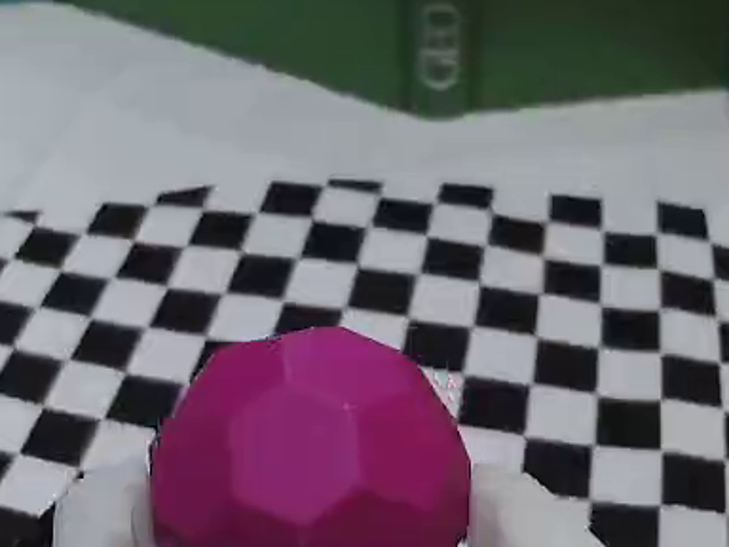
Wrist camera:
**Question:** Depth estimate for the spot at pixel 120,211, please. Use millimetres. Just the number.
**Answer:** 366

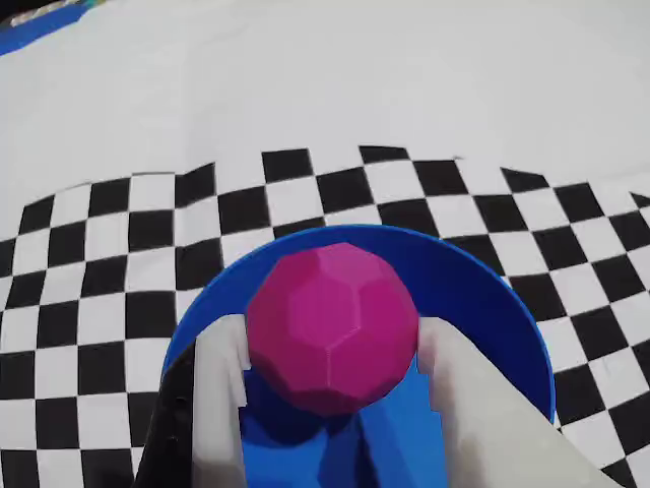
**Question:** Depth estimate for the pink ball @ 332,325, please. Use millimetres. Just the number.
**Answer:** 108

